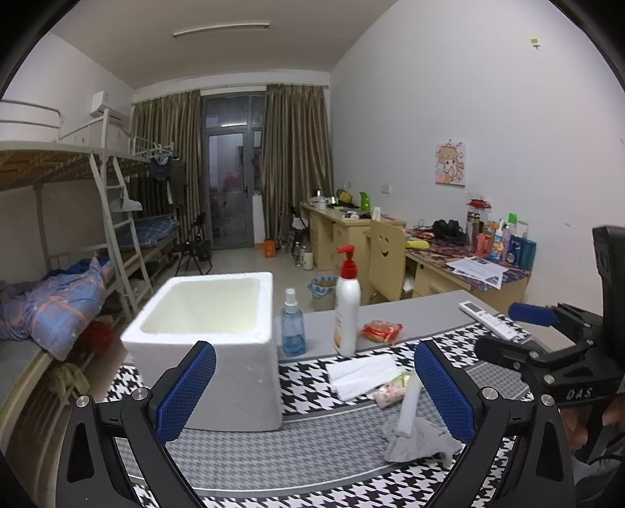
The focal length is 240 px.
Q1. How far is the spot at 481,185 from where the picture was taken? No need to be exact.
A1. 1.1 meters

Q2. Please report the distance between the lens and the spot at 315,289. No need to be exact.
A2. 1.9 meters

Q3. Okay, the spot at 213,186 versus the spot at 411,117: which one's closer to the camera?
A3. the spot at 411,117

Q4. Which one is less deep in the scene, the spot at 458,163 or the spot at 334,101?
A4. the spot at 458,163

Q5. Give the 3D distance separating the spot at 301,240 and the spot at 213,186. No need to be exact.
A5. 1.8 meters

